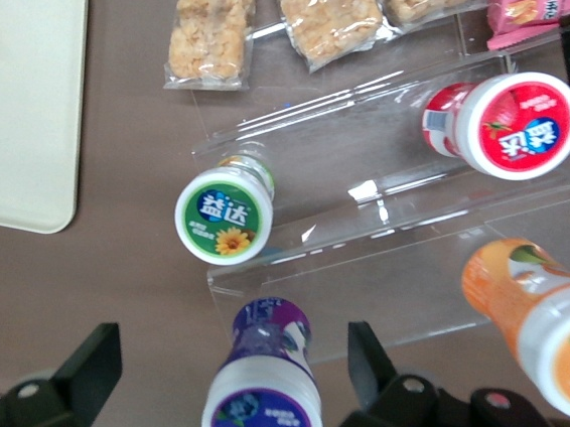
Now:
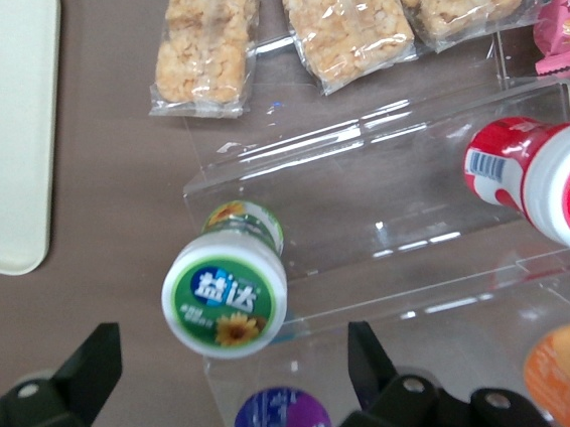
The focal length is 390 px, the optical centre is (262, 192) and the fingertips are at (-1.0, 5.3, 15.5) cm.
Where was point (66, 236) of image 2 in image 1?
[91, 201]
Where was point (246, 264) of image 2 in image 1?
[239, 187]
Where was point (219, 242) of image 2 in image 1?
[218, 172]
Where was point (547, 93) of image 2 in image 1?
[490, 63]
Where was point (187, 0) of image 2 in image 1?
out of view
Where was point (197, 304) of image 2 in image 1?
[202, 220]
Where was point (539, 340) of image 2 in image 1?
[472, 255]
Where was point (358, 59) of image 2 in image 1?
[337, 40]
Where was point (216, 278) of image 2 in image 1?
[216, 199]
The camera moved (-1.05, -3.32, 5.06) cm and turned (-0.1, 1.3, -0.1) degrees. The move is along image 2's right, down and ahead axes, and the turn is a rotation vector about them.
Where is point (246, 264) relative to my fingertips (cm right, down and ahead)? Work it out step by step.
Same point in image 1: (239, 187)
Lens distortion: small
With the camera's turn undone = (239, 187) rotated by (0.1, -1.3, 0.1) degrees = (230, 186)
Parallax in y = 186 - 264 = -78 px
Pixels from centre = 186 - 192 = -6 px
Depth = (focal length * move down - pixels from centre * move ahead) / parallax = (390 * (-3.32) - (-6) * 5.06) / (-78) = (-1294.8 - (-30.36)) / (-78) = -1264.44 / (-78) = 16.2 cm
Right of the camera = (x - centre x) * depth / focal length = (246 - 262) * 16.2 / 390 = -0.7 cm
Down from the camera = (y - centre y) * depth / focal length = (264 - 192) * 16.2 / 390 = 3.0 cm
From the fingertips = (right, down, depth) - fingertips = (-0.7, 3.0, 16.2) - (-1.0, 5.3, 15.5) = (0.3, -2.3, 0.7) cm
Between the fingers? no
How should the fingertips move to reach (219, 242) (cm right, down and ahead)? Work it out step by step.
Same point in image 1: (218, 172)
Lens distortion: small
With the camera's turn undone = (218, 172) rotated by (0.1, -1.3, 0.1) degrees = (209, 171)
Parallax in y = 171 - 242 = -71 px
Pixels from centre = 171 - 192 = -21 px
Depth = (focal length * move down - pixels from centre * move ahead) / parallax = (390 * (-3.32) - (-21) * 5.06) / (-71) = (-1294.8 - (-106.26)) / (-71) = -1188.54 / (-71) = 16.7 cm
Right of the camera = (x - centre x) * depth / focal length = (219 - 262) * 16.7 / 390 = -1.8 cm
Down from the camera = (y - centre y) * depth / focal length = (242 - 192) * 16.7 / 390 = 2.1 cm
From the fingertips = (right, down, depth) - fingertips = (-1.8, 2.1, 16.7) - (-1.0, 5.3, 15.5) = (-0.8, -3.2, 1.2) cm
Between the fingers? no
